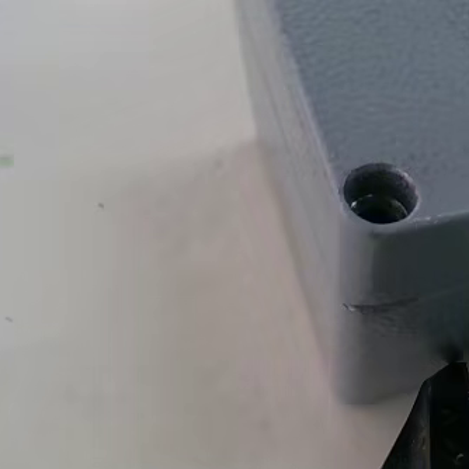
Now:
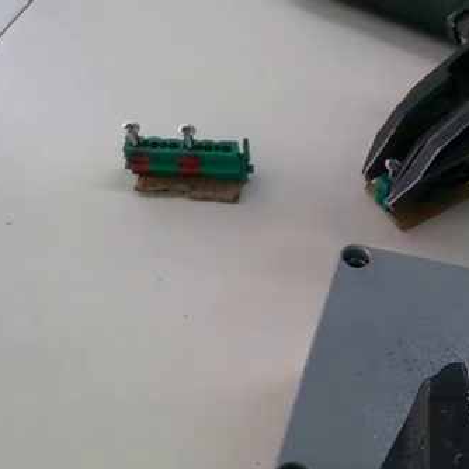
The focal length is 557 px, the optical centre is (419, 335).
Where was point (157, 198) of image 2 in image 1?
out of view
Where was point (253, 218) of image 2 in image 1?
out of view
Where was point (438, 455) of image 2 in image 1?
on the gripper
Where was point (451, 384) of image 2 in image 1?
on the gripper
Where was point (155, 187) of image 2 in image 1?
out of view
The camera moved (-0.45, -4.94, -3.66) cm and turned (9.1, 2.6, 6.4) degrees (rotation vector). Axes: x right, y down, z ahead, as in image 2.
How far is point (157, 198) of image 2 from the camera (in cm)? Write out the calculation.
In image 1: out of view, so can't triangulate
Estimated depth: about 23.0 cm
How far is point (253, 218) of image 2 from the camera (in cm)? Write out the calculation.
In image 1: out of view, so can't triangulate
Estimated depth: about 22.9 cm
